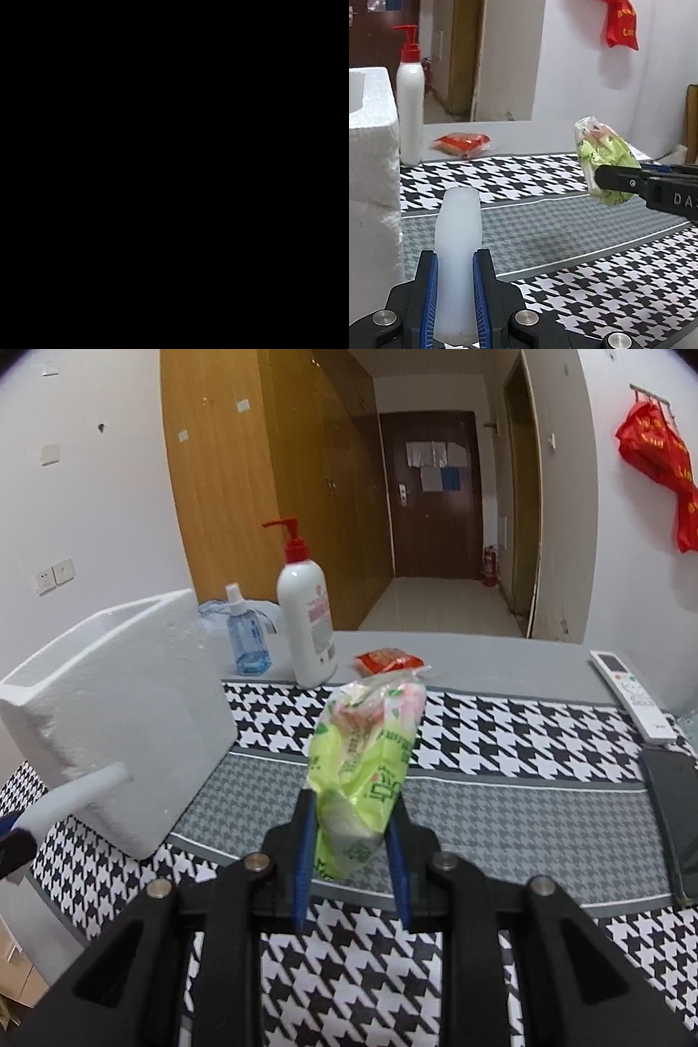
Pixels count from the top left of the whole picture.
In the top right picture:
<question>Need to know the nearer one: the translucent white soft tube at pixel (458, 261) or the surface at (681, 4).
A) the surface at (681, 4) B) the translucent white soft tube at pixel (458, 261)</question>
<answer>B)</answer>
<question>What's the range from the camera to the red dispenser at pixel (411, 105)?
A) 0.381 meters B) 0.192 meters</question>
<answer>A)</answer>
<question>Okay, the flat red packet at pixel (462, 142) versus the black-and-white houndstooth cloth at pixel (591, 296): which one's closer to the camera?
A) the black-and-white houndstooth cloth B) the flat red packet</question>
<answer>A)</answer>
<question>Does the surface at (694, 193) lie farther from the camera than the surface at (611, 39)?
A) Yes B) No</question>
<answer>B)</answer>
<question>Estimate how far from the lens the surface at (452, 15) is.
A) 0.572 meters B) 2.579 meters C) 1.215 meters D) 0.270 meters</question>
<answer>B)</answer>
<question>Which of the surface at (653, 246) or the surface at (688, 123) is the shorter distance from the camera?
A) the surface at (653, 246) B) the surface at (688, 123)</question>
<answer>A)</answer>
<question>how far away is the surface at (665, 88) from the camera in this shot
A) 0.435 meters B) 1.923 meters C) 0.914 meters</question>
<answer>B)</answer>
